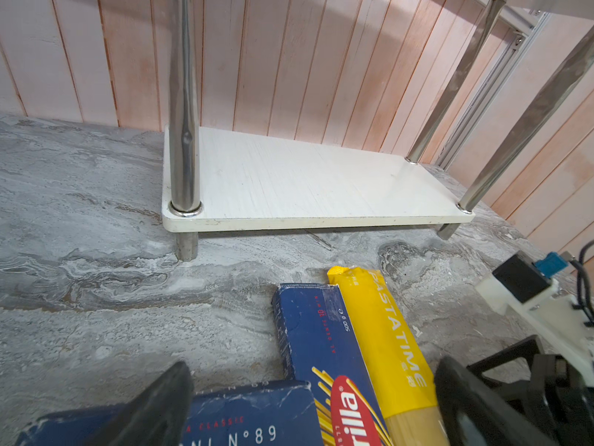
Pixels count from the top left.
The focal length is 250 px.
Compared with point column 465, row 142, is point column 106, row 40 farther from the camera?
No
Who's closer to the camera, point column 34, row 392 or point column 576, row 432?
Point column 576, row 432
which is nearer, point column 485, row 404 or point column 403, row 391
Point column 485, row 404
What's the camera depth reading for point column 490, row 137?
~712 mm
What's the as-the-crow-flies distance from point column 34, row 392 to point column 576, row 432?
~365 mm
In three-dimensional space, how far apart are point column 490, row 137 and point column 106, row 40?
~922 mm
